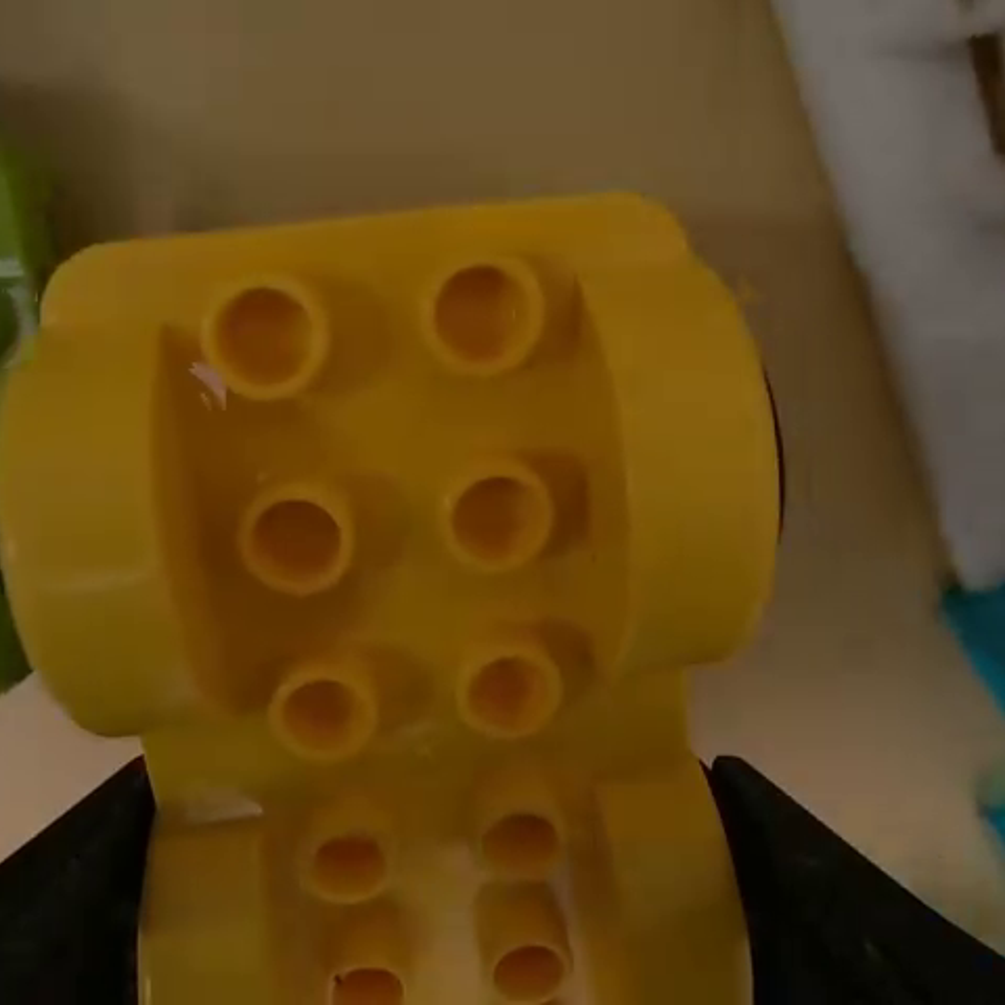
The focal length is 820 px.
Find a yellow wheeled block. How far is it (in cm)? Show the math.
Pixel: (386, 507)
Edge pixels: (11, 600), (763, 600)
Span in the image = 763 - 11 = 752 px
True span ≈ 5.8 cm
Depth = focal length × true span / span in the image = 820 × 5.8 / 752 = 6.3 cm
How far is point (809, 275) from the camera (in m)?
0.092
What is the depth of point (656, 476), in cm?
6.1
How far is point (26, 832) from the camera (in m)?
0.121
